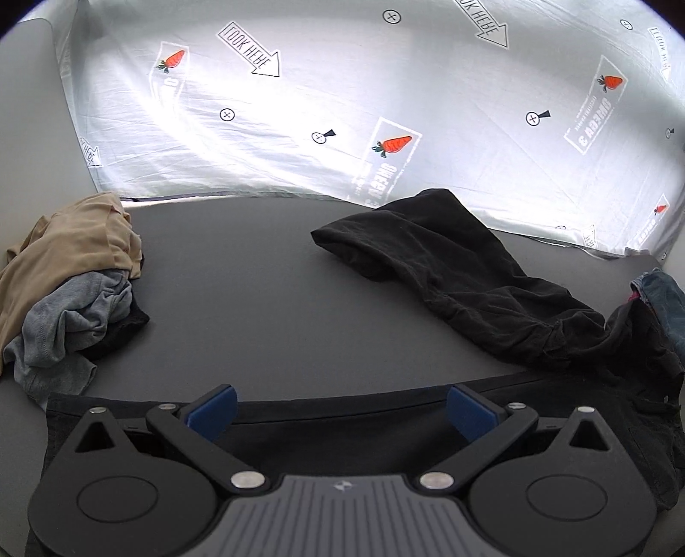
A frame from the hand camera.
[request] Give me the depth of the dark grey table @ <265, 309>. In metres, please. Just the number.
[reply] 0.422
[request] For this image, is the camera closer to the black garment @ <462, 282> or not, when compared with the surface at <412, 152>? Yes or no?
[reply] Yes.
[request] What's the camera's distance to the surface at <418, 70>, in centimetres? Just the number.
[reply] 42.5
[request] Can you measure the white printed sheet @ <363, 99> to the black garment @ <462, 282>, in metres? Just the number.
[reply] 0.358
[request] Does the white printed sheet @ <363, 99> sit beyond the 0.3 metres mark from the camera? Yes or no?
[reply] Yes.
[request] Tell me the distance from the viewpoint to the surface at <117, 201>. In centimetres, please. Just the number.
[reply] 43.6
